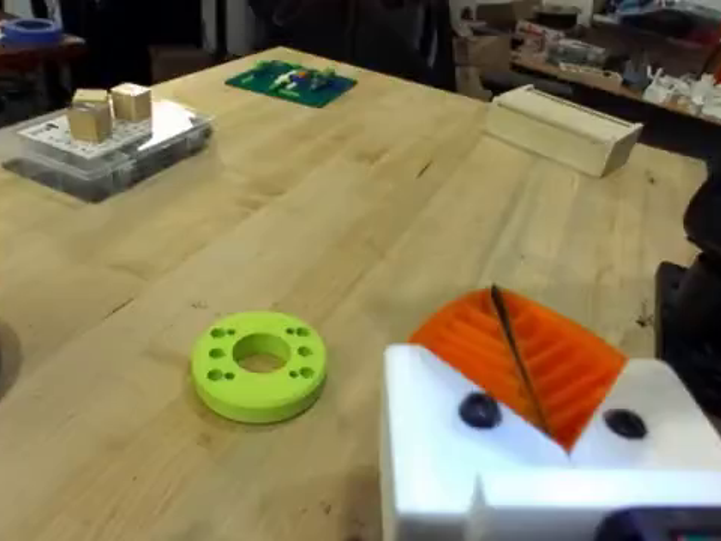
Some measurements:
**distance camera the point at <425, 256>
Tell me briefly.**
That's 20.4 inches.

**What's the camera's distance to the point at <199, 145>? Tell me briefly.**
I'd say 24.8 inches.

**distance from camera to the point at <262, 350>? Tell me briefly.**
Around 14.9 inches.

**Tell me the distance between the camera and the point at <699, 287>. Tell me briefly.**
Depth: 16.9 inches.

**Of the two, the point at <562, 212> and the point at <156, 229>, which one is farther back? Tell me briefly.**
The point at <562, 212> lies farther out.

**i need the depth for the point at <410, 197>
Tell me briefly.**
Somewhere near 24.1 inches.

